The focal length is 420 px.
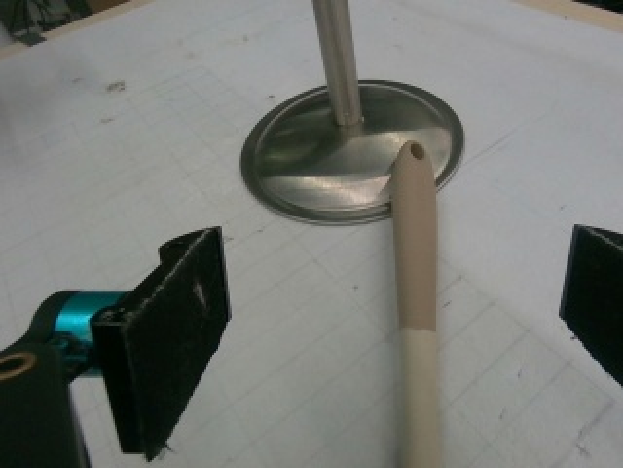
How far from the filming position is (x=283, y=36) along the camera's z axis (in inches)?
16.12

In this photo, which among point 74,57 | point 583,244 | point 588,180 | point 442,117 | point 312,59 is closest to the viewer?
point 583,244

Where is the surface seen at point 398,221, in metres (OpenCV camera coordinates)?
(0.044, -0.006, 0.213)

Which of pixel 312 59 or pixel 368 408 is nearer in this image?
pixel 368 408

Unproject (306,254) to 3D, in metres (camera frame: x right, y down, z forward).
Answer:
(-0.002, 0.011, 0.227)

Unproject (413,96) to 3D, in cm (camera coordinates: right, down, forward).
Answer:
(7.3, -9.8, 29.5)

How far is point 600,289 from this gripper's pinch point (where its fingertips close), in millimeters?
50

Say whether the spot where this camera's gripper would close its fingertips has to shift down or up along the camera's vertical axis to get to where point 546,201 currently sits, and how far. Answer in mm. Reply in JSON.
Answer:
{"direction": "up", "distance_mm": 24}

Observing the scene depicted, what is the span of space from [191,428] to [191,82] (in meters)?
0.29

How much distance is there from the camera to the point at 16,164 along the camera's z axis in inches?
13.41

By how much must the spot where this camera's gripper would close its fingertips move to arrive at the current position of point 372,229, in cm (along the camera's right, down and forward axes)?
(1.5, -0.9, 11.9)

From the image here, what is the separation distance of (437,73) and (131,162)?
0.24 m

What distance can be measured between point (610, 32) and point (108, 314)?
403 millimetres

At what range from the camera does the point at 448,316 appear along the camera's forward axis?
0.615 feet

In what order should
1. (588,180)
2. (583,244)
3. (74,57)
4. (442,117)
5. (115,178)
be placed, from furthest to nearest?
(74,57) > (115,178) > (442,117) > (588,180) > (583,244)

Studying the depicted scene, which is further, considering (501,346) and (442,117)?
(442,117)

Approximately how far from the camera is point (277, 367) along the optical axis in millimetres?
189

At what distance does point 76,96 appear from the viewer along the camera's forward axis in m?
0.40

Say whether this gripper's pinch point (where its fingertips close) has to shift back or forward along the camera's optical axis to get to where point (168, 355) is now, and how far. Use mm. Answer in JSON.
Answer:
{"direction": "back", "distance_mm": 36}

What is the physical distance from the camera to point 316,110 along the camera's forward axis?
305 millimetres

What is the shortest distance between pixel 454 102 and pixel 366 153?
88 millimetres

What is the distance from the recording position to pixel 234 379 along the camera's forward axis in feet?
0.62

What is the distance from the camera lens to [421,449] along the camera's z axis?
6.07 inches

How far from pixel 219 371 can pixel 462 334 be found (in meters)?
0.11

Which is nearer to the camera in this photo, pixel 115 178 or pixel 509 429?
pixel 509 429

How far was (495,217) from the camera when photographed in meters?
0.22

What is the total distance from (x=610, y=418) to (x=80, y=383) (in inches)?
8.89
